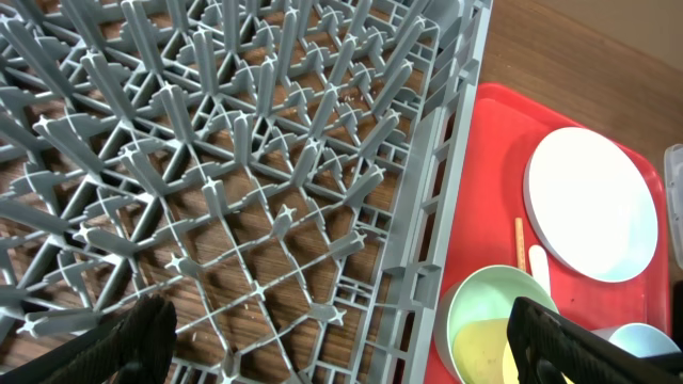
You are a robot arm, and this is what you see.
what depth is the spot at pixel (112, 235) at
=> 22.0 cm, roughly.
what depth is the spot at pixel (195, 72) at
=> 32.2 cm, roughly.
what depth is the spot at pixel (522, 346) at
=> 8.8 cm, roughly.
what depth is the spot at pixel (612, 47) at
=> 52.3 cm, roughly.
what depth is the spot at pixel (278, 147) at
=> 32.5 cm, roughly.
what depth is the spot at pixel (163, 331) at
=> 9.0 cm, roughly.
